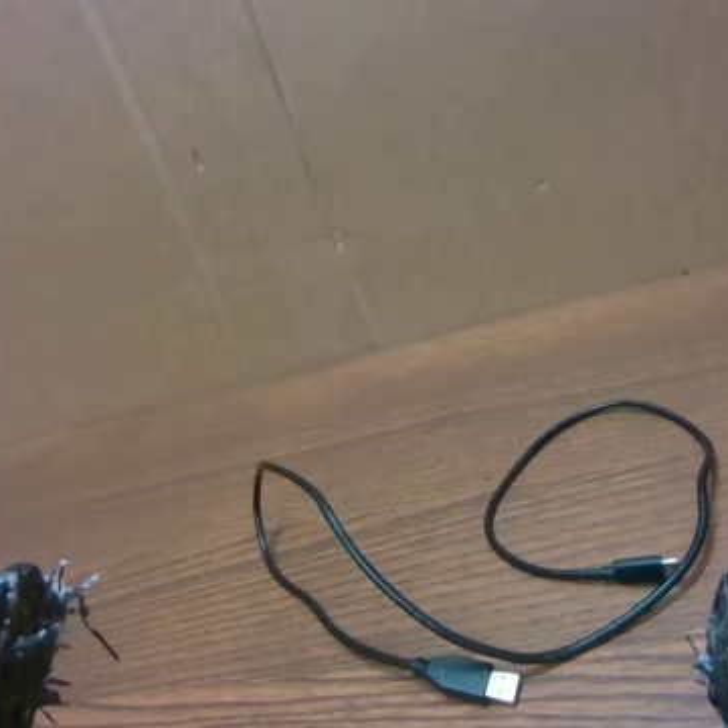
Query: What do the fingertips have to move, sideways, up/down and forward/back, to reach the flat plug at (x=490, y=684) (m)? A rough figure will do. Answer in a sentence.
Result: Seen from the gripper's frame, the fingertips reach the flat plug at (x=490, y=684) by moving 0.04 m to the right, 0.18 m down and 0.13 m forward.
